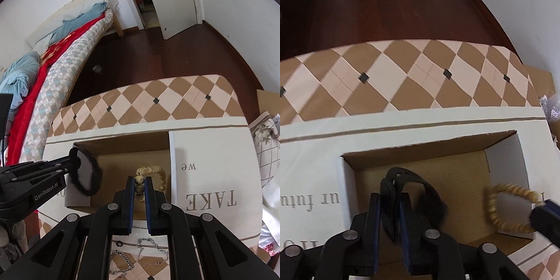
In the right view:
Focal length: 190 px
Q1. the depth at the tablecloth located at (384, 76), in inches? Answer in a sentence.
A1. Measured from the camera, the tablecloth located at (384, 76) is 9.5 inches away.

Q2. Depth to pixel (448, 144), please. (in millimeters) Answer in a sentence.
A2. The z-distance from the camera to pixel (448, 144) is 175 millimeters.

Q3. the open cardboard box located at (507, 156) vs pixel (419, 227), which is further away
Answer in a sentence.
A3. Measured from the camera, the farther of the open cardboard box located at (507, 156) and pixel (419, 227) is the open cardboard box located at (507, 156).

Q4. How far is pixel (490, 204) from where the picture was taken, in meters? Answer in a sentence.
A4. The camera sees pixel (490, 204) at a depth of 0.221 meters.

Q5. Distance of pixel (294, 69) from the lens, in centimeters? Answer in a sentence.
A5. Along the camera's viewing axis, pixel (294, 69) is 21.6 centimeters out.

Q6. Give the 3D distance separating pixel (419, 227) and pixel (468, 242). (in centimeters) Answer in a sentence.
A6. Measured in 3D, the distance from pixel (419, 227) to pixel (468, 242) is 15.9 centimeters.

